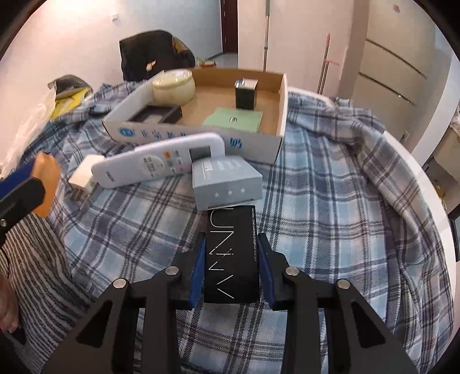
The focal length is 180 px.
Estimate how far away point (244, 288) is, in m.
0.096
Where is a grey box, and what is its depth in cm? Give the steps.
Location: (227, 181)
Edges: (192, 186), (260, 174)
Span in the image = √((260 − 192)² + (186 − 174)²) = 69 px
Physical span ≈ 4.7 cm
Depth = focal length × physical span ÷ span in the image = 180 × 4.7 ÷ 69 = 12.3 cm
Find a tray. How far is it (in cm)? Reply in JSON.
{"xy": [211, 99], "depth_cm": 26.6}
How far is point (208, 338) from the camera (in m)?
0.094
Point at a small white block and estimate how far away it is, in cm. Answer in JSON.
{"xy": [83, 173], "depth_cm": 16.2}
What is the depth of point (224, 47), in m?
3.178
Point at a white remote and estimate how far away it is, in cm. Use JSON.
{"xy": [161, 160], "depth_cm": 15.8}
